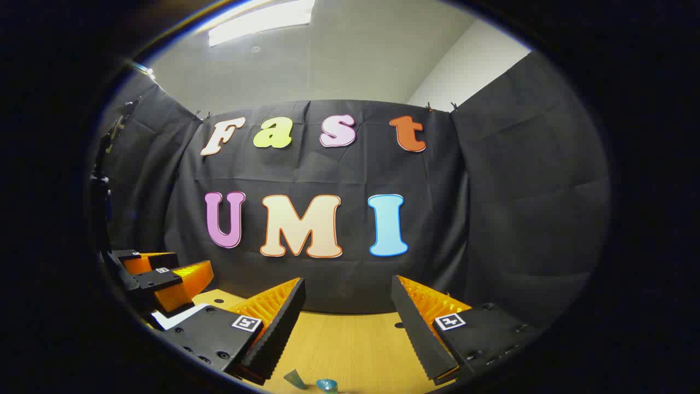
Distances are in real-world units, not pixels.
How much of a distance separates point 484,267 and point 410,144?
2.769 feet

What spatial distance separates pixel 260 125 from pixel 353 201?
0.780 m

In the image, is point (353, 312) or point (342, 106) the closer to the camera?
point (353, 312)

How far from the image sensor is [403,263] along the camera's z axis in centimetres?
73.7

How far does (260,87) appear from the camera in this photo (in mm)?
1717

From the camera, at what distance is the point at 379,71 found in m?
1.541

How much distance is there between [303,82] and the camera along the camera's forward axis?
176.3 centimetres

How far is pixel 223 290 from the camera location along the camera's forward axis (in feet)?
2.159

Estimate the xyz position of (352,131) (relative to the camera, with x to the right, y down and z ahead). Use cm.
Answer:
(1.4, -44.0, 90.5)

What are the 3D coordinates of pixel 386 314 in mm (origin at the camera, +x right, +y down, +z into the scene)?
(180, 634, 685)

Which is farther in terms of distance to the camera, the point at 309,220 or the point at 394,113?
the point at 394,113

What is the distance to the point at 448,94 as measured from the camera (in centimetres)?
105.3

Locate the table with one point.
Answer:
[350, 342]

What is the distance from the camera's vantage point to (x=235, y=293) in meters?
0.660

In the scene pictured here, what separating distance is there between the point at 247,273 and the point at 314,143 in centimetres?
83.2

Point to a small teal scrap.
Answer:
(294,378)

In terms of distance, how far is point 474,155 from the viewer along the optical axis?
29.51 inches

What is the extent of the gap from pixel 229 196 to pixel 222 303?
635 millimetres
